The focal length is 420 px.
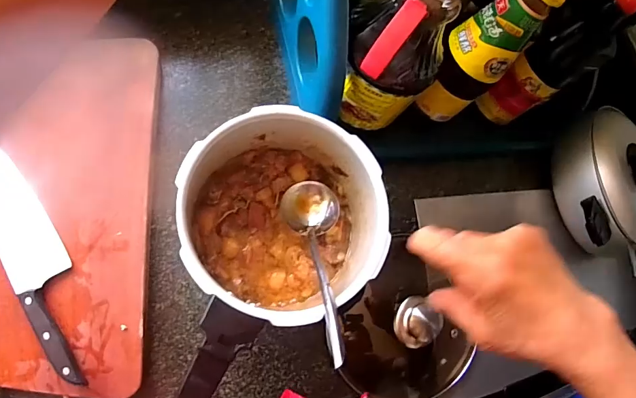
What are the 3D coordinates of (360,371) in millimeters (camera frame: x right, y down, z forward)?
(58, 206, 477)

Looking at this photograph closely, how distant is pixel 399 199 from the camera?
489 mm

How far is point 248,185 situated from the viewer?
0.41 m

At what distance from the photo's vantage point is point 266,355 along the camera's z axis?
1.358ft

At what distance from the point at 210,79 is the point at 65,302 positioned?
298 mm

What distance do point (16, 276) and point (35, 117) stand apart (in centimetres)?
17.8

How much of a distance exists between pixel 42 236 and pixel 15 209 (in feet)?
0.15

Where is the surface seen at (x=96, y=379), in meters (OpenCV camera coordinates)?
(-0.212, 0.177, 0.339)

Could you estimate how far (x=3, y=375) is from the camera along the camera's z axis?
0.31 meters

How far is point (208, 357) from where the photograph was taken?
30.7 cm

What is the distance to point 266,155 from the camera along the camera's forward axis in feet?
1.38

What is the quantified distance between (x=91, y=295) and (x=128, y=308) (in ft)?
0.13

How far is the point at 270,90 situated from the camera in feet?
1.59

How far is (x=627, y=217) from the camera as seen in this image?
0.47 meters

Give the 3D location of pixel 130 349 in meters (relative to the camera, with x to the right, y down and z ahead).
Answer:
(-0.178, 0.145, 0.355)

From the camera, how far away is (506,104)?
0.48 metres
